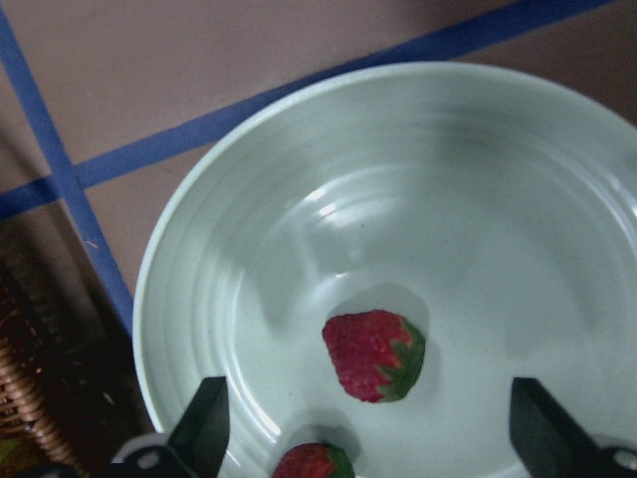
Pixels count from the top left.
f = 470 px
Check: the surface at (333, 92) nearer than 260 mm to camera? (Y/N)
Y
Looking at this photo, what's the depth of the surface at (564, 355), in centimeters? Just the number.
17.3
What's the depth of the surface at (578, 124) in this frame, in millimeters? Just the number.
135
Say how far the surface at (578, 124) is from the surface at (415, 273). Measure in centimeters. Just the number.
7.1
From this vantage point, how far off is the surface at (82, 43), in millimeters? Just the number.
164
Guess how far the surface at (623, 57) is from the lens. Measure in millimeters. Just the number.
146
